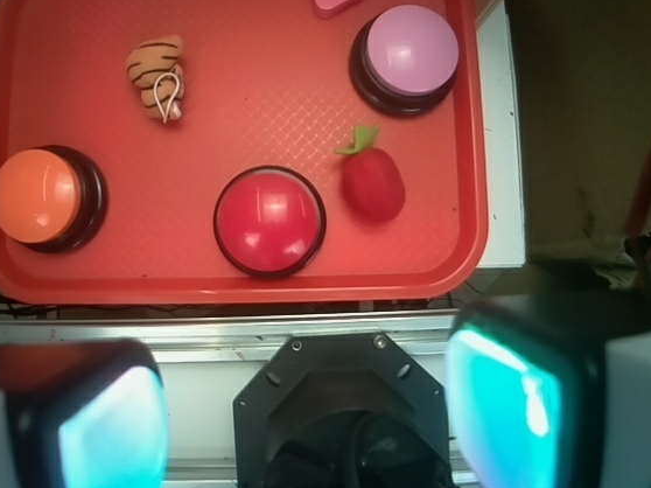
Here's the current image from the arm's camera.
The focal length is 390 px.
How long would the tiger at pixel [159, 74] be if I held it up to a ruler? 0.057 metres
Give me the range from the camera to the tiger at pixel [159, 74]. 0.273 metres
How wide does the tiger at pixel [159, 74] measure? 0.038 metres
